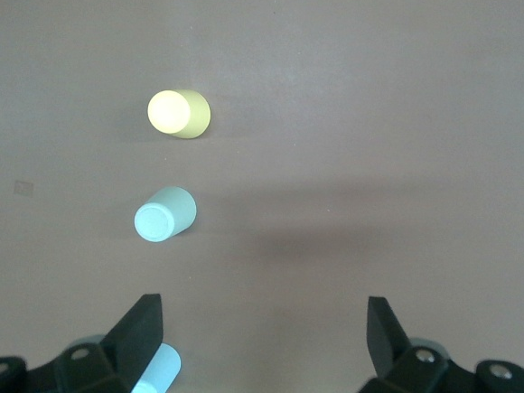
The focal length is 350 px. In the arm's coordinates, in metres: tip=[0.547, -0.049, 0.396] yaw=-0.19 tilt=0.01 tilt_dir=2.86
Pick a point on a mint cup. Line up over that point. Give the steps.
Mint cup: pixel (169, 211)
Going straight down, the gripper lands at: (284, 186)
Offset right in the image ≈ -0.156 m
Offset up in the image ≈ -0.022 m
Image right, in the arm's axes = (cos(yaw), sin(yaw)) = (cos(-0.19), sin(-0.19)) = (0.982, -0.189)
Image up, in the arm's axes = (-sin(yaw), cos(yaw)) = (0.189, 0.982)
Move = offset right · image right + offset up · image up = -0.156 · (0.982, -0.189) + (-0.022) · (0.189, 0.982) = (-0.157, 0.008) m
New position = tip + move = (0.547, -0.049) + (-0.157, 0.008) = (0.390, -0.041) m
Length of the move = √((-0.157)² + 0.008²) = 0.157 m
Lined up before moving (within 0.02 m)? 0.157 ≥ 0.02, so no
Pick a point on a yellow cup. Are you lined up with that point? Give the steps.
Yellow cup: pixel (179, 112)
Going straight down, the gripper lands at: (284, 186)
Offset right in the image ≈ -0.135 m
Offset up in the image ≈ 0.113 m
Image right, in the arm's axes = (cos(yaw), sin(yaw)) = (cos(-0.19), sin(-0.19)) = (0.982, -0.189)
Image up, in the arm's axes = (-sin(yaw), cos(yaw)) = (0.189, 0.982)
Move = offset right · image right + offset up · image up = -0.135 · (0.982, -0.189) + 0.113 · (0.189, 0.982) = (-0.111, 0.136) m
New position = tip + move = (0.547, -0.049) + (-0.111, 0.136) = (0.436, 0.087) m
Length of the move = √((-0.111)² + 0.136²) = 0.176 m
Lined up (within 0.02 m)? 0.176 ≥ 0.02, so no
